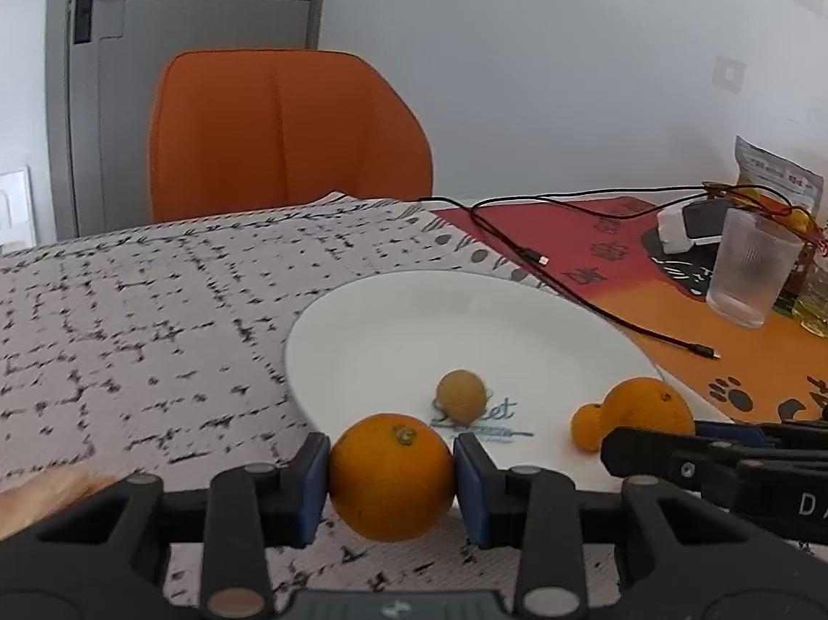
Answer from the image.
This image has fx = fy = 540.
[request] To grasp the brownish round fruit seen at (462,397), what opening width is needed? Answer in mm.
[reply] 28 mm
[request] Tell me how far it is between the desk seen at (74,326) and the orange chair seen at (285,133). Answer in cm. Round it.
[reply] 56 cm
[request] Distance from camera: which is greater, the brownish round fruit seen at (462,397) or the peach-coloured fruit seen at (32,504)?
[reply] the brownish round fruit
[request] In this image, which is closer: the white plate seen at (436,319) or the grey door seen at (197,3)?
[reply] the white plate
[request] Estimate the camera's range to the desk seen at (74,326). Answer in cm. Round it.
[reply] 31 cm
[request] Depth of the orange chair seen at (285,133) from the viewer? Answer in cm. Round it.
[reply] 79 cm
